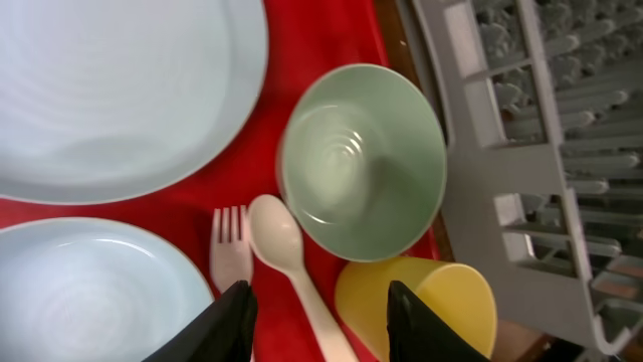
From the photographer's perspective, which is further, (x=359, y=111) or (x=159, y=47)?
(x=359, y=111)

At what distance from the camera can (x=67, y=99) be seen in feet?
0.540

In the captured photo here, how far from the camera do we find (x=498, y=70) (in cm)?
20.7

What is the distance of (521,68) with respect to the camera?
0.195 metres

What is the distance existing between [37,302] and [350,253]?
0.163 m

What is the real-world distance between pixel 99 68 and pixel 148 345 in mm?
154

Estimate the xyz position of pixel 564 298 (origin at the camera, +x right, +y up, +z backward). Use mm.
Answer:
(170, -82, -227)

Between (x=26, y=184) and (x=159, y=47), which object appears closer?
(x=26, y=184)

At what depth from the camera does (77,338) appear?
0.167 meters

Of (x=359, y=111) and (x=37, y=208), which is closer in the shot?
(x=37, y=208)

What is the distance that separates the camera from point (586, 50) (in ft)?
1.118

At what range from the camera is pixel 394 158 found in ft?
0.796

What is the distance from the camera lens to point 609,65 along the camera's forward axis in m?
0.346

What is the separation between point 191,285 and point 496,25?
24.7cm

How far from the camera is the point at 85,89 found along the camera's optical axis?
0.168 m

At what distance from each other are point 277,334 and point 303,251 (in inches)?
2.25

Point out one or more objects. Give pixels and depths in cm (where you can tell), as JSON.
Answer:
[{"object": "cup", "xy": [422, 301]}, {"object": "blue bowl", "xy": [90, 292], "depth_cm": 17.0}]

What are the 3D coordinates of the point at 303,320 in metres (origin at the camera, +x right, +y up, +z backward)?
(-0.013, -0.096, -0.226)
